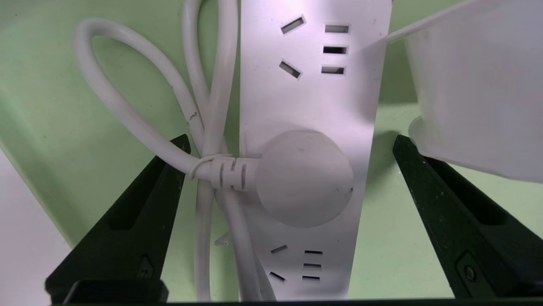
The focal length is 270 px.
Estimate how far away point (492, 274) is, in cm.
6.7
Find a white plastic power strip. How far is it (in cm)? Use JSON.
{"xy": [314, 43], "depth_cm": 8.9}
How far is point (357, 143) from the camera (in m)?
0.097
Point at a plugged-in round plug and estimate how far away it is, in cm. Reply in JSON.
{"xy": [304, 181], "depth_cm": 8.6}
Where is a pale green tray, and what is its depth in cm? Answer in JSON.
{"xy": [78, 157], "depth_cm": 14.1}
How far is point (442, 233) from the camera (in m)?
0.088
